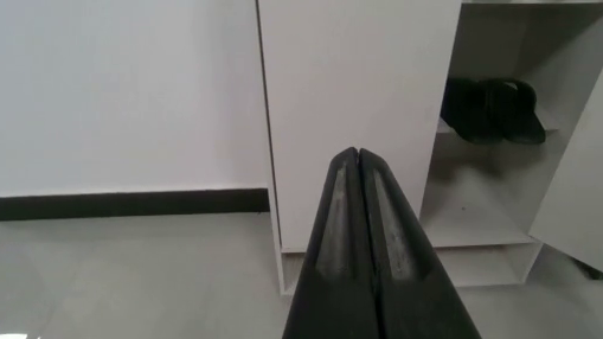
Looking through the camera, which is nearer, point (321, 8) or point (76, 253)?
point (321, 8)

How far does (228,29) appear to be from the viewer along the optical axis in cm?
75.1

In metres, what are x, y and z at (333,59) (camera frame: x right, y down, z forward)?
(0.045, -0.148, 0.522)

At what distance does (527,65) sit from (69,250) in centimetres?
108.1

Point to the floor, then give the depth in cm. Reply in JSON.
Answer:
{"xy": [103, 268], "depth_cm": 87.3}

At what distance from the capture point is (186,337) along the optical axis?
73.9cm

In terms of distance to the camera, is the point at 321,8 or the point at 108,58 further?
the point at 108,58

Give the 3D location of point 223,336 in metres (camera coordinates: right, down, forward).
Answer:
(-0.147, 0.319, 0.738)

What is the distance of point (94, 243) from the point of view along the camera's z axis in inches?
36.71

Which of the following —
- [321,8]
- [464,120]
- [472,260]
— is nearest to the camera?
[321,8]

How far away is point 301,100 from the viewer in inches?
21.94

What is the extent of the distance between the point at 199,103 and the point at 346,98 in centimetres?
40.1

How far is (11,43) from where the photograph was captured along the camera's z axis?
0.757 meters

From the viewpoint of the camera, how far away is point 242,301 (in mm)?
800

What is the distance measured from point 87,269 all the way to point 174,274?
0.651 feet

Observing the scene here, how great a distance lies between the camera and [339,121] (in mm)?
581

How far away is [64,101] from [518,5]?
940 millimetres

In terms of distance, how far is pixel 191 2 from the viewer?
2.371ft
